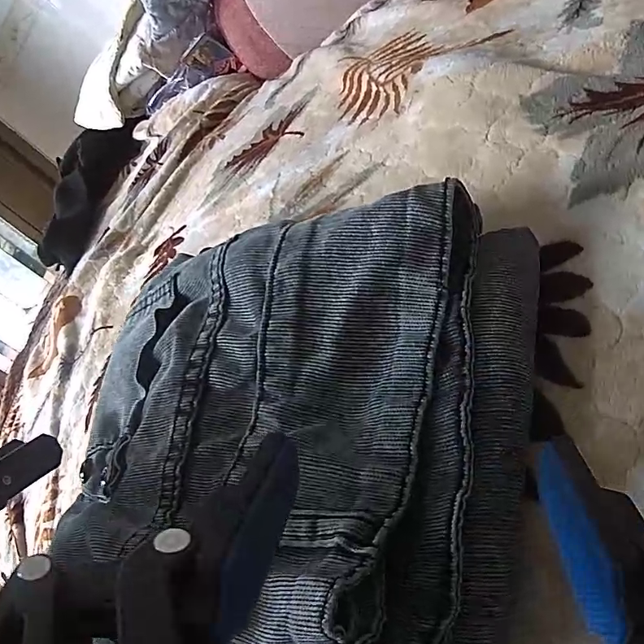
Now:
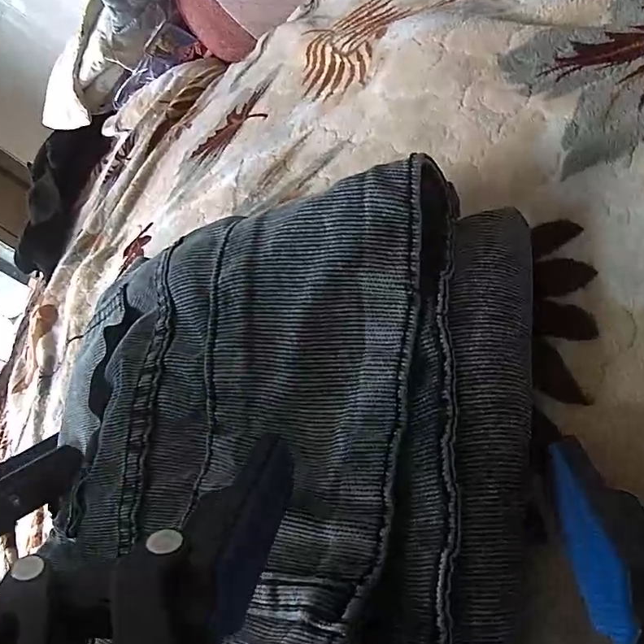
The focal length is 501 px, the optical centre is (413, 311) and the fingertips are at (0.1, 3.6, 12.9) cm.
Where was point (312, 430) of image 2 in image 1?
[349, 400]
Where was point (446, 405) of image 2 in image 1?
[465, 378]
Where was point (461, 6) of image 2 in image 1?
[490, 49]
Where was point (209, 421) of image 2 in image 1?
[257, 390]
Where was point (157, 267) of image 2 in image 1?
[212, 259]
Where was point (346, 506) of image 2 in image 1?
[378, 457]
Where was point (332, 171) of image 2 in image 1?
[365, 190]
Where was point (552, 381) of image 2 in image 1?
[550, 369]
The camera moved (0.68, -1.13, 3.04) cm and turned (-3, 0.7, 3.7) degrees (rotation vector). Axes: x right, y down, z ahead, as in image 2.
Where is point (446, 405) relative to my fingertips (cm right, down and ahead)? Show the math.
Same point in image 1: (465, 378)
Lens distortion: small
Corrected for the turn = (465, 378) rotated by (3, -0.7, -3.7) degrees = (462, 348)
Parallax in y = 348 − 405 = -57 px
Pixels from centre = 348 − 311 = 37 px
Depth = (focal length × move down − pixels from centre × move ahead) / parallax = (501 × (-1.13) − 37 × 3.04) / (-57) = (-566.13 − 112.48) / (-57) = -678.61 / (-57) = 11.9 cm
Right of the camera = (x − centre x) × depth / focal length = (446 − 413) × 11.9 / 501 = 0.8 cm
Down from the camera = (y − centre y) × depth / focal length = (405 − 311) × 11.9 / 501 = 2.2 cm
From the fingertips = (right, down, depth) − fingertips = (0.8, 2.2, 11.9) − (0.1, 3.6, 12.9) = (0.7, -1.4, -1.0) cm
Between the fingers? maybe
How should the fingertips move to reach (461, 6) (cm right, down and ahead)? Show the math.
Same point in image 1: (490, 49)
Lens distortion: too large to triangulate
Depth ≈ 24.4 cm
Right of the camera ≈ 2.7 cm
Down from the camera ≈ -17.2 cm
From the fingertips = (right, down, depth) − fingertips = (2.7, -17.2, 24.4) − (0.1, 3.6, 12.9) = (2.6, -20.8, 11.5) cm
Between the fingers? no
